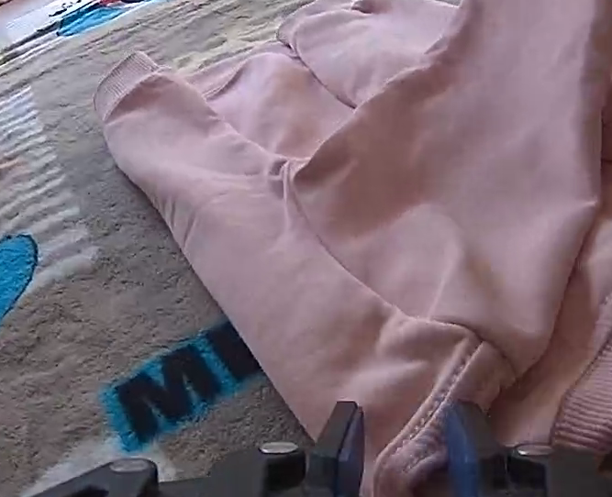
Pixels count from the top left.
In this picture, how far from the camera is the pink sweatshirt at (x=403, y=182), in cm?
Around 24.4cm
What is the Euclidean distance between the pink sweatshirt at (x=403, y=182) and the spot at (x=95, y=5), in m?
Around 0.637m
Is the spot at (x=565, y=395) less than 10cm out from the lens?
No
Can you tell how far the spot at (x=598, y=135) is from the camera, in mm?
Around 223mm
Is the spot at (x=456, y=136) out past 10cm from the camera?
Yes
